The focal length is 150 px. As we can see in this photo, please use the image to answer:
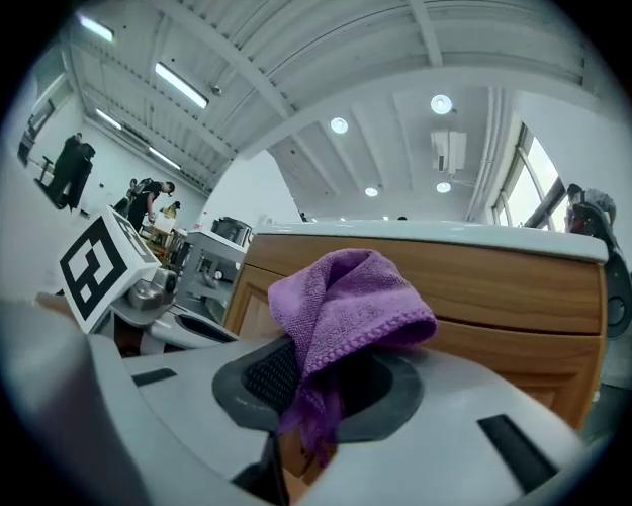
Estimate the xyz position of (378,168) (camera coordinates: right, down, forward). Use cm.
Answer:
(223.9, -304.4, 484.8)

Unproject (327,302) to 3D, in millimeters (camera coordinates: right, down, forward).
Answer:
(7, 32, 96)

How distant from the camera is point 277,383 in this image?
68 mm

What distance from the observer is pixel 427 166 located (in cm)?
396.7

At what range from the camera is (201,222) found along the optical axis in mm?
1282

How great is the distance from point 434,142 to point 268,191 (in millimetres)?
4879

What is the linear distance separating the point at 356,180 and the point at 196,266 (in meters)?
6.238

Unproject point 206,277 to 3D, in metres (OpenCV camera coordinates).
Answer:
(-0.864, 0.194, 1.056)

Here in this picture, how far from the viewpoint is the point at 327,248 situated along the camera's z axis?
21.0 centimetres

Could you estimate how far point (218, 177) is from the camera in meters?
3.775

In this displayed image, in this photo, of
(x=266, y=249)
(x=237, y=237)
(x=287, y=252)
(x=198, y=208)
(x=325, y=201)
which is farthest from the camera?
(x=325, y=201)

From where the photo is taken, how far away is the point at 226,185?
8.876ft

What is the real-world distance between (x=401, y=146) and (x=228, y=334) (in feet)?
18.187

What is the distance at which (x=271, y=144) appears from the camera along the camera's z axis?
7.524 ft

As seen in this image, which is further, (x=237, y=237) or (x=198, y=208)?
(x=198, y=208)

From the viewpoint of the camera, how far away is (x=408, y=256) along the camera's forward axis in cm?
14.6

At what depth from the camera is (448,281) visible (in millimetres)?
115

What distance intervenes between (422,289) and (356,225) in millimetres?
112

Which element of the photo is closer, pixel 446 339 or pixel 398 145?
pixel 446 339

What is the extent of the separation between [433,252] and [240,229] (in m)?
2.783

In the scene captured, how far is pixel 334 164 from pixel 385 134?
6.907ft

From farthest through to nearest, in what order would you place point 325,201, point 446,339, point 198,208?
point 325,201
point 198,208
point 446,339

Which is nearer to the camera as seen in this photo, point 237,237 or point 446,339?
point 446,339
